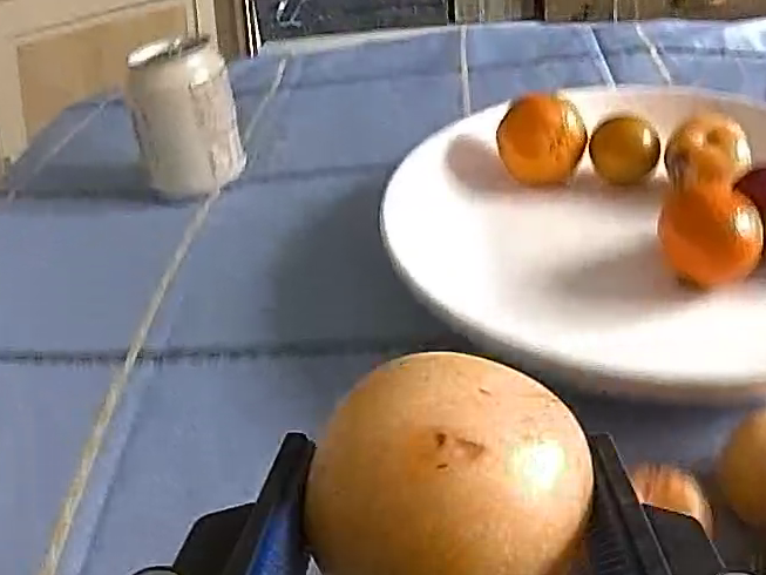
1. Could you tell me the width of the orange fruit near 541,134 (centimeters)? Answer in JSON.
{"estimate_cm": 4.7}
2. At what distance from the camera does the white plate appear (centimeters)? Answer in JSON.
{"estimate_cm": 31.5}
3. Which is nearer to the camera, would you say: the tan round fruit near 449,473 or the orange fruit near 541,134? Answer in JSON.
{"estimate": "tan round fruit"}
